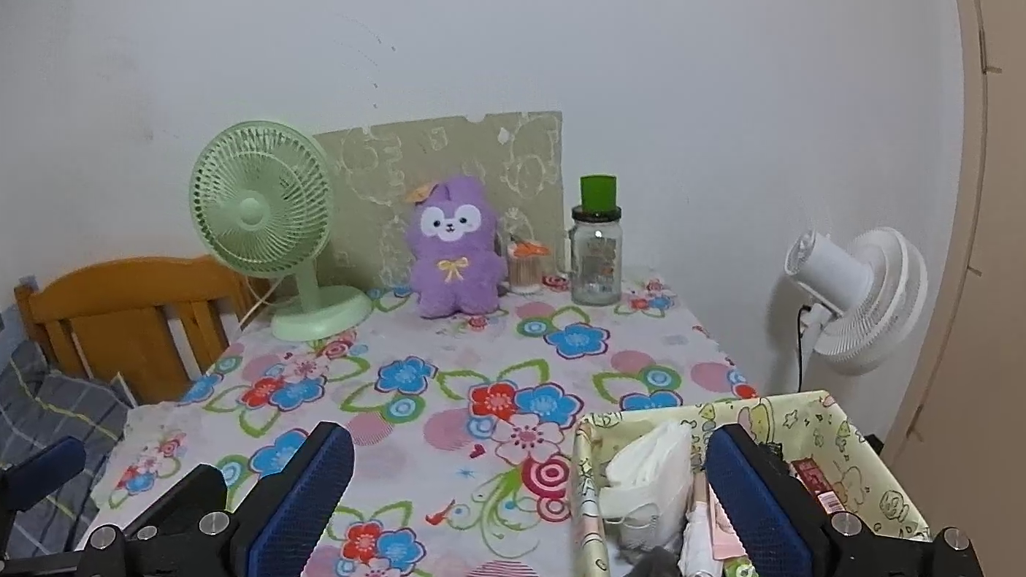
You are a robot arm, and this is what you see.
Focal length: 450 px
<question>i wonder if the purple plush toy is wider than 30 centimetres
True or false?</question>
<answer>False.</answer>
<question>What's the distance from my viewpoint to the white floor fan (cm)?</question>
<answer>Approximately 62.7 centimetres.</answer>
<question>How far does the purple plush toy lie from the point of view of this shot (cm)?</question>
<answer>Approximately 63.6 centimetres.</answer>
